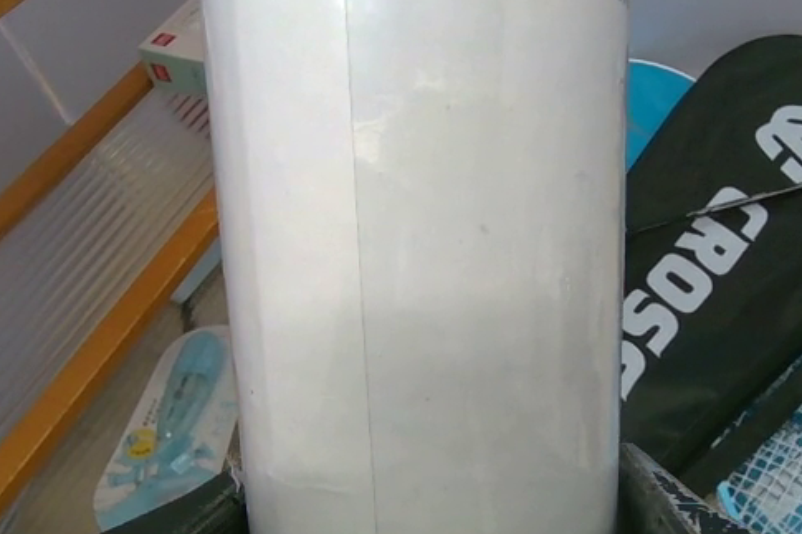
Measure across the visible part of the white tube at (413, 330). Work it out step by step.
Physical size: about 5.3 cm
Opposite edges: (233, 330), (619, 330)
Apparent size = 619 - 233 = 386 px
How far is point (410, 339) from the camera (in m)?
0.085
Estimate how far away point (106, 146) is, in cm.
46.6
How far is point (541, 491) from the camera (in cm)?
9.4
